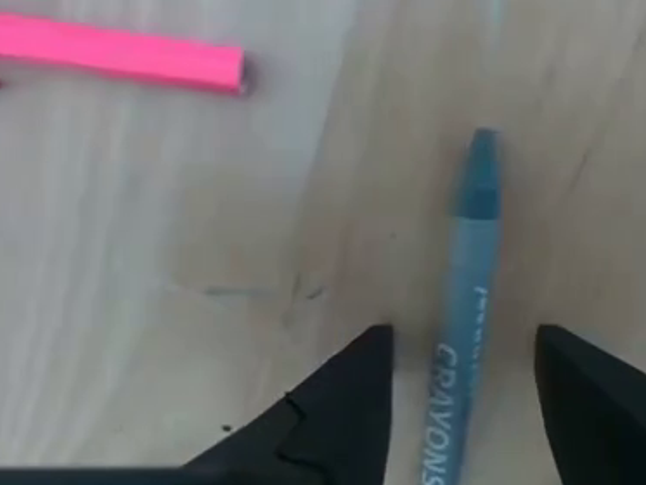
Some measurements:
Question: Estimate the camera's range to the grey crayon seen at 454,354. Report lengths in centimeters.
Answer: About 9.5 cm

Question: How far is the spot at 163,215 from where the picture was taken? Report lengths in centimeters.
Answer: About 9.9 cm

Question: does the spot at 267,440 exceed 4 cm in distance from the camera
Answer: Yes

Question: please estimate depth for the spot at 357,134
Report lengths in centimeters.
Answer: About 9.0 cm

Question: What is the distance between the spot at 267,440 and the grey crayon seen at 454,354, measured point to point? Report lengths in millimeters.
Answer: About 42 mm

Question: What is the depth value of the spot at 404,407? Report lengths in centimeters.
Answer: About 10.4 cm

